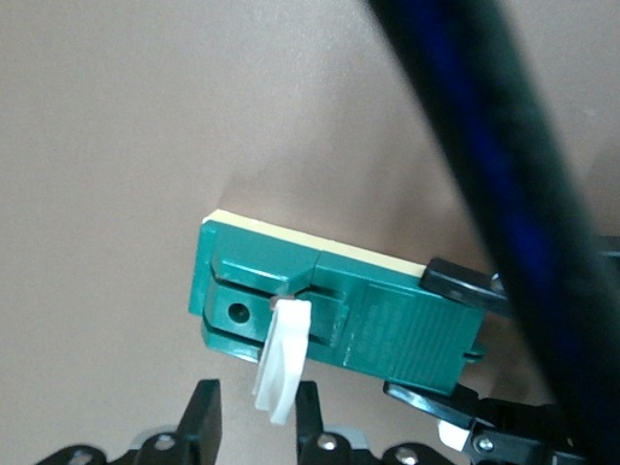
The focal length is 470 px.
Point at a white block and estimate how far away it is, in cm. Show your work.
Position in the image: (282, 363)
Edge pixels: (270, 421), (294, 299)
Span in pixels = √((294 - 270)² + (421 - 299)²) = 124 px
True span ≈ 3.9 cm
Distance = focal length · true span / span in pixels = 470 · 3.9 / 124 = 14.8 cm
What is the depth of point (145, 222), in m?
0.23
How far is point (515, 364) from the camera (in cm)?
20.8
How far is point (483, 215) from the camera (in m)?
0.16
